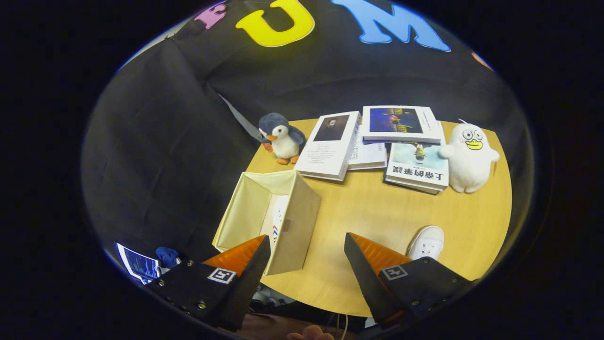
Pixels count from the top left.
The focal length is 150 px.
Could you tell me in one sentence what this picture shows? A fisheye view past two orange-and-black gripper fingers shows a wooden table with books, two plush toys, an open beige box and a white shoe, in front of a black curtain with colourful letters.
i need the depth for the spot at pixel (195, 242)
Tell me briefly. Its depth is about 30 in.
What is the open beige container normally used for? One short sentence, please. It is normally used for storing things and keeping them tidy.
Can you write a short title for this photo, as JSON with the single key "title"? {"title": "Robot Gripper Facing a Table of Books and Plush Toys"}
